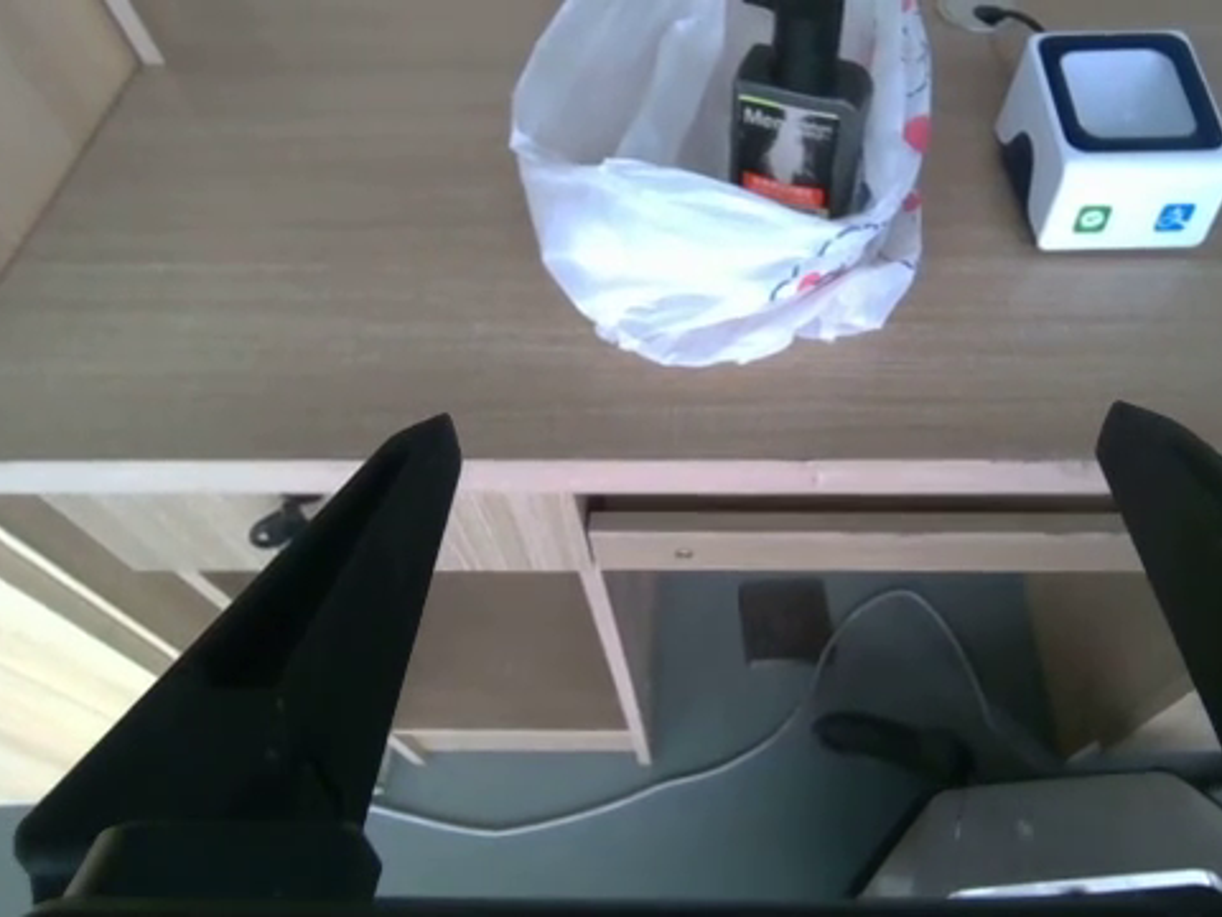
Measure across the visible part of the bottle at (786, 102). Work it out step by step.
Physical span ~ 6.4 cm
Edge pixels: (733, 95), (867, 113)
Span in pixels = sqrt((867 - 733)**2 + (113 - 95)**2) = 135 px
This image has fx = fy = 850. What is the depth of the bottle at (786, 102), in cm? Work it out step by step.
Distance = focal length * physical span / span in pixels = 850 * 6.4 / 135 = 40.3 cm
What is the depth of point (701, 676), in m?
1.074
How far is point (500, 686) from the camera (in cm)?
96.8
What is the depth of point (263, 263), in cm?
46.9
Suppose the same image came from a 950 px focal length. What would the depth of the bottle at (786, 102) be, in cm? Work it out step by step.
Distance = focal length * physical span / span in pixels = 950 * 6.4 / 135 = 45.0 cm
